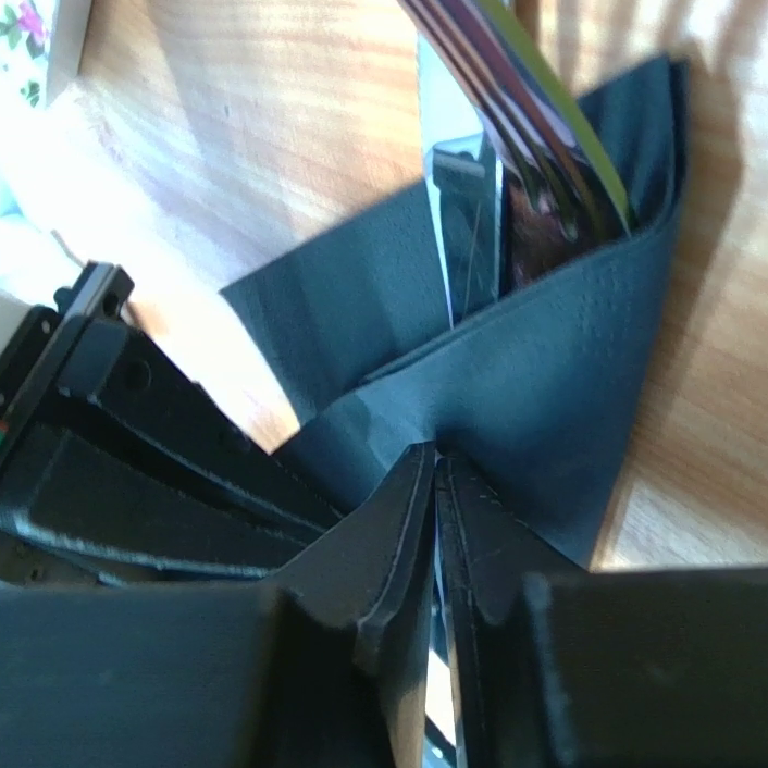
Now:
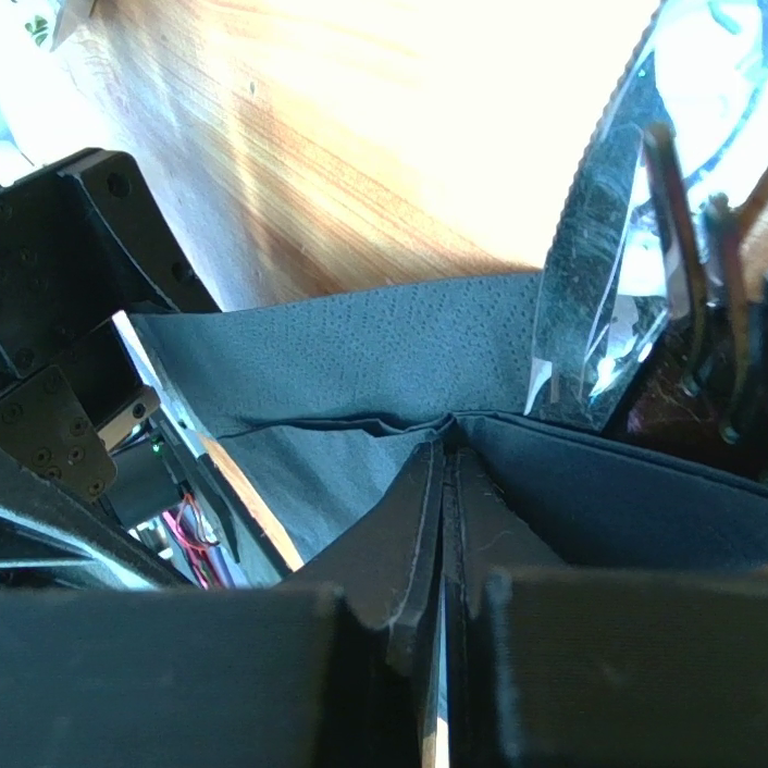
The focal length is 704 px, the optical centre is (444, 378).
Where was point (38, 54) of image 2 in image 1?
[35, 117]
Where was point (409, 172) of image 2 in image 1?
[369, 158]
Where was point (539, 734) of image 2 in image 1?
on the gripper
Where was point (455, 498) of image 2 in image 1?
on the gripper
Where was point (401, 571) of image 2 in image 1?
on the gripper
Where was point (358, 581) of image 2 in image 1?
on the gripper
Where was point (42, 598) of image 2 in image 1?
on the gripper
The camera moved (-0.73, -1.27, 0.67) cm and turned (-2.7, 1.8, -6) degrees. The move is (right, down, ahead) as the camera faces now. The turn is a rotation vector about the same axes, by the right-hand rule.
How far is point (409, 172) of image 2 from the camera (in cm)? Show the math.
Match in image 1: (369, 158)
Lens distortion: small
Without the rotation = (369, 158) rotated by (2.7, -1.8, 6) degrees = (371, 112)
Shift in y = 112 - 172 = -60 px
Pixels from centre = 112 - 378 = -266 px
Depth = (focal length * move down - pixels from centre * move ahead) / shift = (704 * (-1.27) - (-266) * 0.67) / (-60) = (-894.08 - (-178.22)) / (-60) = -715.86 / (-60) = 11.9 cm
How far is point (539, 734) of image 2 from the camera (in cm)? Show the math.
Match in image 1: it moves with the camera, so can't triangulate
Depth ≈ 3.0 cm
